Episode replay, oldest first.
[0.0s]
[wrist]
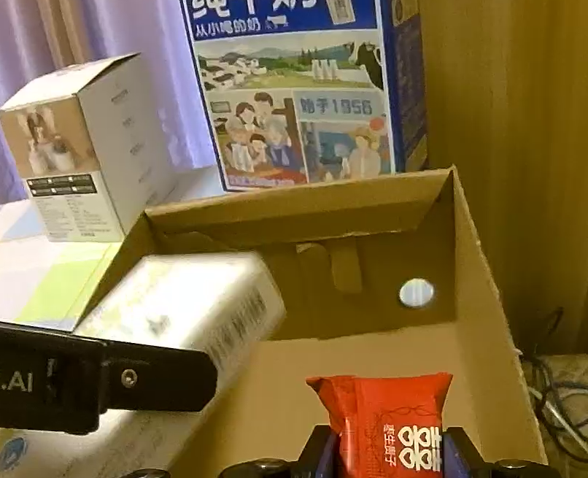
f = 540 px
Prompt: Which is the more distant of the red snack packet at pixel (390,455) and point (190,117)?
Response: Point (190,117) is further.

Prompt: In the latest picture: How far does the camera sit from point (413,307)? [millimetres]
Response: It's 390 mm away.

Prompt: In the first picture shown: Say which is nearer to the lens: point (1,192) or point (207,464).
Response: I'd say point (207,464).

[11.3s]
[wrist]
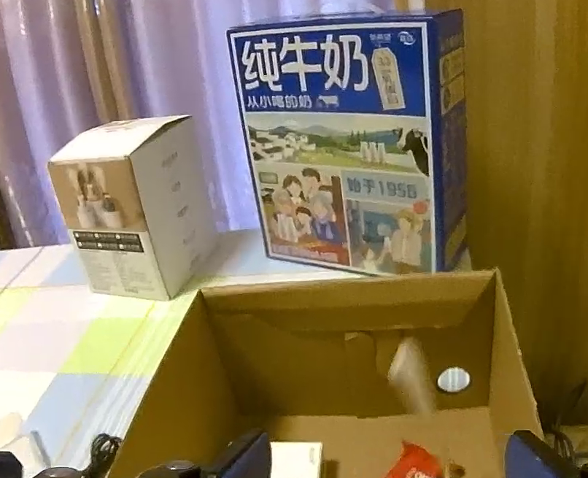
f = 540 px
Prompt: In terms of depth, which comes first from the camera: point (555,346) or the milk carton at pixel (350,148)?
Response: Closer: the milk carton at pixel (350,148)

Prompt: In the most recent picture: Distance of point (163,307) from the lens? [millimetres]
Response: Around 610 mm.

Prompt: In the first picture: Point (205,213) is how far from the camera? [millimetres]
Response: I'd estimate 357 mm.

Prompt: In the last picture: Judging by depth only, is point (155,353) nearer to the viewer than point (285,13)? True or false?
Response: True

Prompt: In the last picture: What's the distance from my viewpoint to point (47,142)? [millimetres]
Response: Estimated at 1580 mm.

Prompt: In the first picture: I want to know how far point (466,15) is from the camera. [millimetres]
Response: 578 mm.

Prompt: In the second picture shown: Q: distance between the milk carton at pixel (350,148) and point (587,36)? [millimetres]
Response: My estimate is 324 mm.

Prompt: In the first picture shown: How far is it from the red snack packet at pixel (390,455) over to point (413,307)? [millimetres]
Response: Around 277 mm.

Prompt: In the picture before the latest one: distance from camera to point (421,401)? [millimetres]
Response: Estimated at 129 mm.

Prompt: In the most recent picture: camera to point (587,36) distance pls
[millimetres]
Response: It's roughly 549 mm from the lens.

